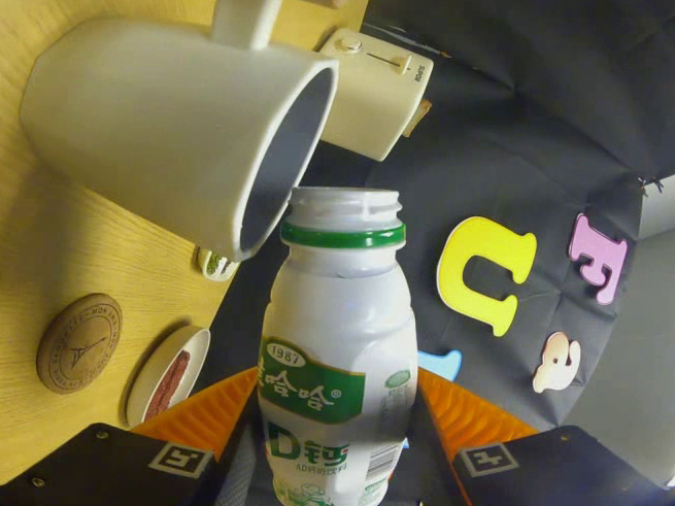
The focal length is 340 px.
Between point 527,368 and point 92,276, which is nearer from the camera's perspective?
point 92,276

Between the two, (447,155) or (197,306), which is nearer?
(197,306)

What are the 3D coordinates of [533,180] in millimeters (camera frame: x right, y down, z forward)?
(552, -226, 819)

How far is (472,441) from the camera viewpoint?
0.270 ft

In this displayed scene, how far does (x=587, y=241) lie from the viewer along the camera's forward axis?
0.844 m

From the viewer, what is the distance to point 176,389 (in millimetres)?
357

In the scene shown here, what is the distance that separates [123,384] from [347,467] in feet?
0.864

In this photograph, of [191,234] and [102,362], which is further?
[102,362]

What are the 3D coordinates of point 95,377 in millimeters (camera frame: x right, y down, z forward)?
(-176, 108, 185)

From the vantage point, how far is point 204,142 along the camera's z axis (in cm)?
6.7

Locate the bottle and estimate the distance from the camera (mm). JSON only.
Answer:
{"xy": [337, 347], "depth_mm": 92}

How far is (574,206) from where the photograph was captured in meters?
0.839

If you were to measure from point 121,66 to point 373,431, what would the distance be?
0.487 feet

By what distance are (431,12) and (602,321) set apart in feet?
3.862

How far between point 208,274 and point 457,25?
87.4 centimetres

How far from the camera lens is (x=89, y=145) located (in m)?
0.069

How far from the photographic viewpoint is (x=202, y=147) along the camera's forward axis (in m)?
0.067

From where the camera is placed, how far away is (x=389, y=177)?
766mm
